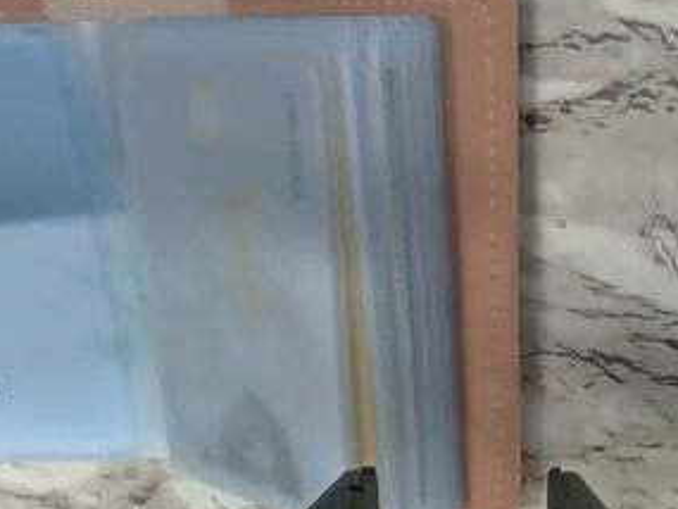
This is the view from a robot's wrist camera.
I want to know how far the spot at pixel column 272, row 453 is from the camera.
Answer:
18.9 centimetres.
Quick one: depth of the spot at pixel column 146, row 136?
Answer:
19.1 centimetres.
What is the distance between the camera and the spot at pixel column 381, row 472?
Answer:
17.3 centimetres.
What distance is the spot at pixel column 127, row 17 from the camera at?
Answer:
20.2 centimetres.
